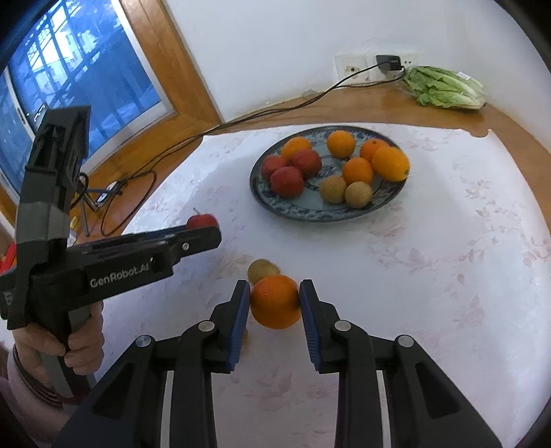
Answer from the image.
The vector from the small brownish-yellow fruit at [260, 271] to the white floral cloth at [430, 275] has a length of 13.3 cm.
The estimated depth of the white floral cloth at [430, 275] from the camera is 12.8 cm.
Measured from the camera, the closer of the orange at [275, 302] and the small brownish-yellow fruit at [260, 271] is the orange.
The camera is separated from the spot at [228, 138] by 40.1 cm.
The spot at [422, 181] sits 18.3 cm from the camera.
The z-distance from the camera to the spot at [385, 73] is 40.4 cm.
